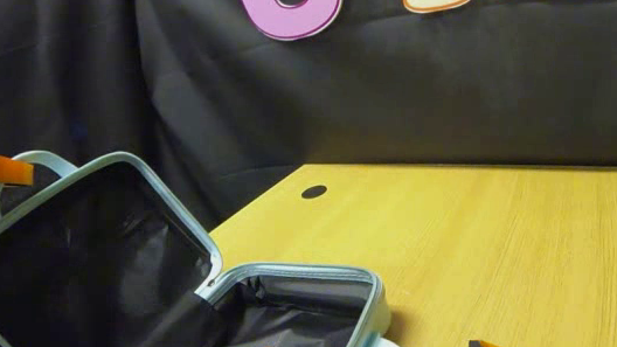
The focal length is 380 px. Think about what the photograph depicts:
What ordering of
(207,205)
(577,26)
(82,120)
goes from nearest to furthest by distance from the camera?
1. (577,26)
2. (82,120)
3. (207,205)

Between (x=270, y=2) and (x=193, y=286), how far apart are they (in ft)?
2.144

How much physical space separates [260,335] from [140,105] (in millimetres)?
892

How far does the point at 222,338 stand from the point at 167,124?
88.0 centimetres

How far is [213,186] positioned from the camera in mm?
1154

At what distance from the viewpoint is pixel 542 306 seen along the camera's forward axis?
0.325m

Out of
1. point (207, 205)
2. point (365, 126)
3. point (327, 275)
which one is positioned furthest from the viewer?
point (207, 205)

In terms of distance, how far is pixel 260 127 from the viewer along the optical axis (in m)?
0.934

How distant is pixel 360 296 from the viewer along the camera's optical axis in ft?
1.208

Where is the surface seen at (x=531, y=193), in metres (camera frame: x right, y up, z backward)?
(0.361, -0.034, -0.533)

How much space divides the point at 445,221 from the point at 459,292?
17.2cm

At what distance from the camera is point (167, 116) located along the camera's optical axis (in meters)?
1.105

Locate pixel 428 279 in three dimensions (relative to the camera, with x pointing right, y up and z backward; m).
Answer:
(0.149, -0.153, -0.438)

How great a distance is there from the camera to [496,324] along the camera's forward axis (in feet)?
1.090

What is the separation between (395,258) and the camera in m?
0.500

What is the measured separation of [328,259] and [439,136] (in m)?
0.353

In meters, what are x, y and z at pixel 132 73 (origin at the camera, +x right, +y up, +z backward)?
(-0.537, 0.341, -1.002)

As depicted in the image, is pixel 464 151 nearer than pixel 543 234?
No

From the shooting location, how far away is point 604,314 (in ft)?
0.899

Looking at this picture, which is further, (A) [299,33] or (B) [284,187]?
(B) [284,187]

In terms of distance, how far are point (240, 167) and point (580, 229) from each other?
0.857m

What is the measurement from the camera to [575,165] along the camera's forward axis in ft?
1.833

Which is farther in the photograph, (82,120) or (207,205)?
(207,205)
